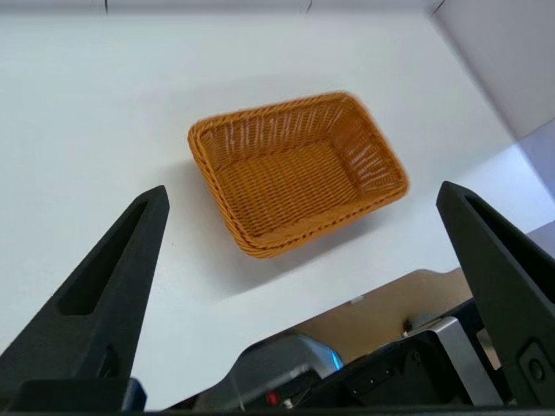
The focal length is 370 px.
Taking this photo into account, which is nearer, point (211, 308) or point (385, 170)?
point (211, 308)

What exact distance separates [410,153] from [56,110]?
599 millimetres

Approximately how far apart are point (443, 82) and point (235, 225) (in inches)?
27.07

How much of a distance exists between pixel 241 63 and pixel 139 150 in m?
0.257

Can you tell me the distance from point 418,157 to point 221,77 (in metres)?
0.401

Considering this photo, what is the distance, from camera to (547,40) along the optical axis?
29.76 inches

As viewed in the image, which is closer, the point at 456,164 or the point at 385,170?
the point at 385,170

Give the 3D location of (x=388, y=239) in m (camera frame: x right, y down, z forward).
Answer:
(0.184, 0.052, 0.616)

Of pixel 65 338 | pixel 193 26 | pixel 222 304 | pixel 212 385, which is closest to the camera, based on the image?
pixel 65 338

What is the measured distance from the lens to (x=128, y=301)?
0.086m

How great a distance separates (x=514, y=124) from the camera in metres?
0.847

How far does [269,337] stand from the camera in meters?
0.480

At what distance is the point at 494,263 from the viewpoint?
3.60 inches

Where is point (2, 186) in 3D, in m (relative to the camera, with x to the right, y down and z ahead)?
(-0.327, -0.026, 0.442)

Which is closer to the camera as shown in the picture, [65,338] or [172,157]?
[65,338]

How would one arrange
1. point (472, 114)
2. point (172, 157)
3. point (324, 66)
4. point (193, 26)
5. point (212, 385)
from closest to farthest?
point (212, 385) → point (172, 157) → point (193, 26) → point (324, 66) → point (472, 114)

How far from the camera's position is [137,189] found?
49.9cm

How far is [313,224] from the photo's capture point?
0.472 meters

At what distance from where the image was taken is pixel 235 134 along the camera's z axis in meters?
0.512

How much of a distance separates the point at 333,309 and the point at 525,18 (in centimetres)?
74.6

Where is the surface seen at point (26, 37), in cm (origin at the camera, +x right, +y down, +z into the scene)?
(-35.9, -24.4, 53.5)

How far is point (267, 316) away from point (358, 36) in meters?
0.647

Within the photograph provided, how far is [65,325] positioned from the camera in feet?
0.233
